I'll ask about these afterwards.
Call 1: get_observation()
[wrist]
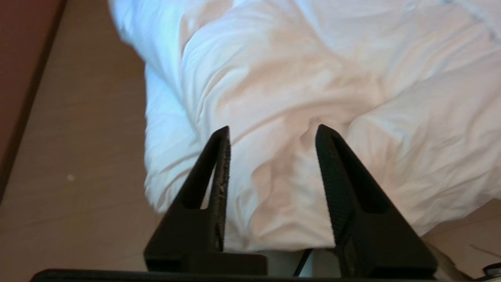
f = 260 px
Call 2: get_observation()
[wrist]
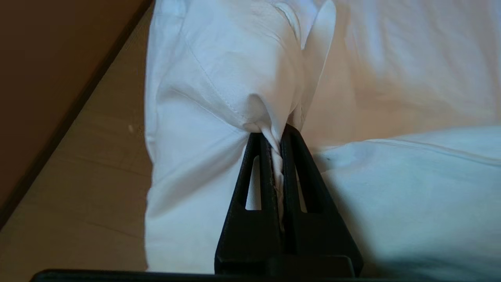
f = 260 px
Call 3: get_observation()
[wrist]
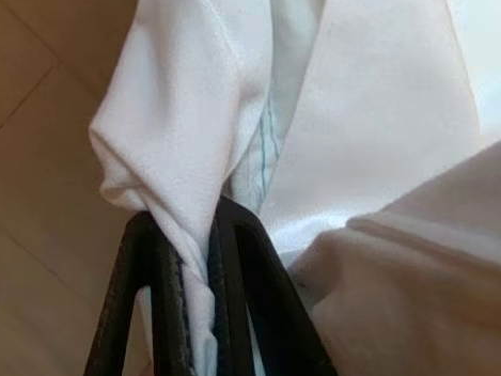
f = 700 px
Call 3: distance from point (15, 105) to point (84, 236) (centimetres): 16
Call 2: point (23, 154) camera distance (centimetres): 85
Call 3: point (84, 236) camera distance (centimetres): 77
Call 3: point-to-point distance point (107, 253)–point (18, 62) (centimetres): 23
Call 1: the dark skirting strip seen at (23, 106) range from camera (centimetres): 118
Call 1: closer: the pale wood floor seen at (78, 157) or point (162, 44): point (162, 44)
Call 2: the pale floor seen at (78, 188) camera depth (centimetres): 88
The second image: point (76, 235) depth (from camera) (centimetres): 82
